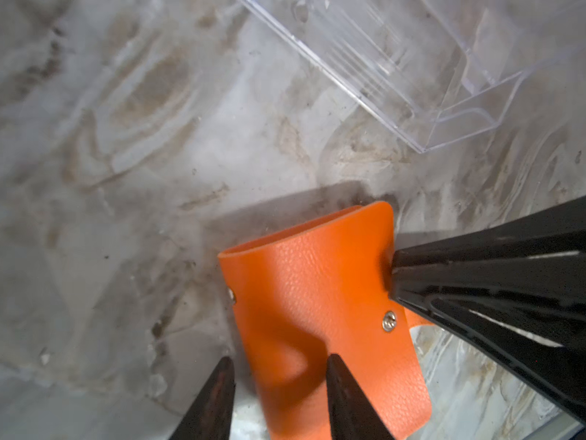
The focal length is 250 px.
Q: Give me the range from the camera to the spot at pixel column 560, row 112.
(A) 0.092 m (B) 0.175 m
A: (B)
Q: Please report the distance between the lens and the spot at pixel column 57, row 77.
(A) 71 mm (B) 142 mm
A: (A)
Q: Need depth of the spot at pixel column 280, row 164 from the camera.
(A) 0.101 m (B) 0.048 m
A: (A)
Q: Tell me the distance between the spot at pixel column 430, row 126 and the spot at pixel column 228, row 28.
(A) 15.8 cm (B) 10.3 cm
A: (B)
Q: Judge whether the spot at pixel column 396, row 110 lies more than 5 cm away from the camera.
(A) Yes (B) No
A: (A)
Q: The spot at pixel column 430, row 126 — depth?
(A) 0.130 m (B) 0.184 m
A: (A)
